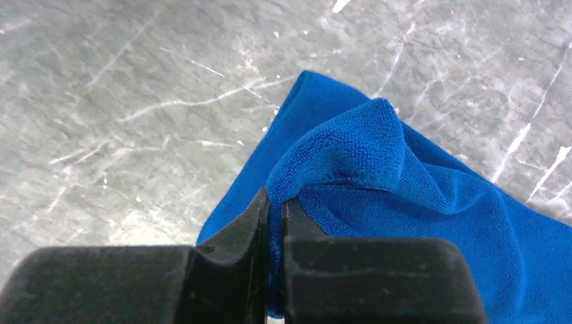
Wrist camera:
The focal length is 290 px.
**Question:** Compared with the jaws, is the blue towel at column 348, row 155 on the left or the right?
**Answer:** Right

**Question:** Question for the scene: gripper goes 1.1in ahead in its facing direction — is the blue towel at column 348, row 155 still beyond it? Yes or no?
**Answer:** No

